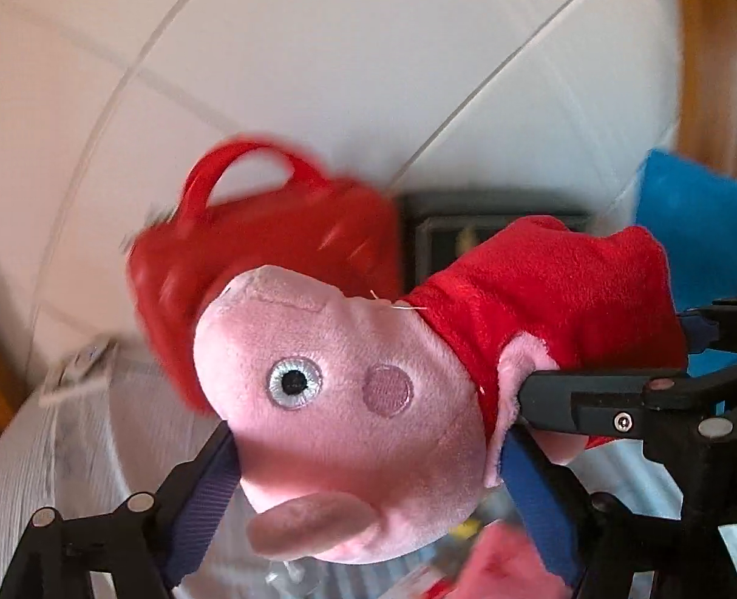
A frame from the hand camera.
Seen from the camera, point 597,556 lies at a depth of 4.9 cm.
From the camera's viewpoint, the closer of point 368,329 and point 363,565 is point 368,329.
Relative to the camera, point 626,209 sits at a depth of 72.2 cm.
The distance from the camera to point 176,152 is 44.9 cm.
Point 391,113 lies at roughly 50.9 cm from the camera.
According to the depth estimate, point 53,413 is 41.2 cm from the camera.
